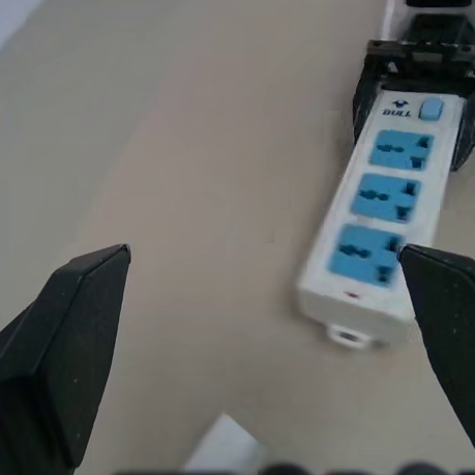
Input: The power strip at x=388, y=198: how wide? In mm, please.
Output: 58 millimeters
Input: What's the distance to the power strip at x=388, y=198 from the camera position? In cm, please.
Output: 23.5 centimeters
